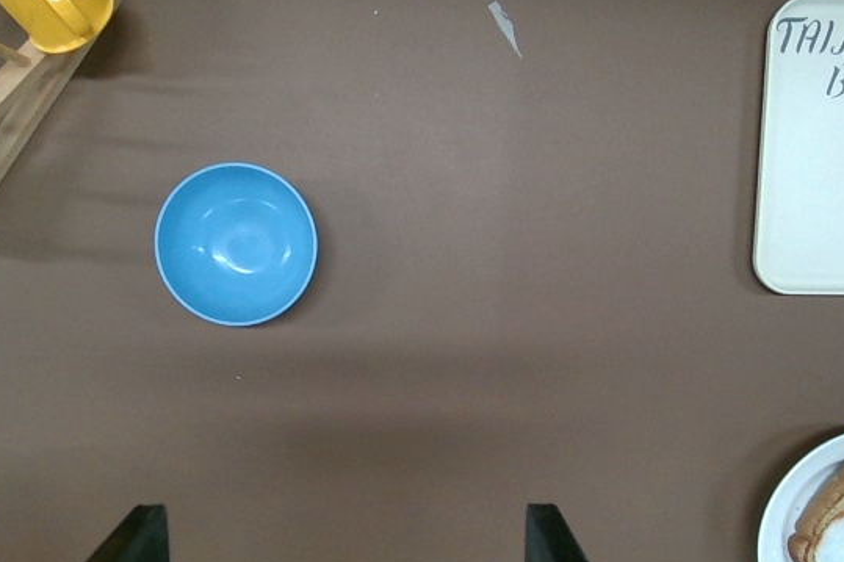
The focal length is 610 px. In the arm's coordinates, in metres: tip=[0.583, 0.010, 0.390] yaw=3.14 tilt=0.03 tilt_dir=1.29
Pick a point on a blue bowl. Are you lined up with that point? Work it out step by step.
Blue bowl: at (237, 243)
Spot straight below the gripper: (379, 307)
Gap right in the image ≈ -0.125 m
Gap up in the image ≈ 0.062 m
Image right, in the arm's axes = (cos(yaw), sin(yaw)) = (cos(3.14), sin(3.14)) = (-1.000, 0.002)
Image up, in the arm's axes = (-sin(yaw), cos(yaw)) = (-0.002, -1.000)
Move = gap right × image right + gap up × image up = -0.125 × (-1.000, 0.002) + 0.062 × (-0.002, -1.000) = (0.125, -0.062) m
Goal = tip + move = (0.583, 0.010) + (0.125, -0.062) = (0.708, -0.052) m
Length of the move = √(0.125² + (-0.062)²) = 0.140 m
Lined up (within 0.02 m)? 0.140 ≥ 0.02, so no
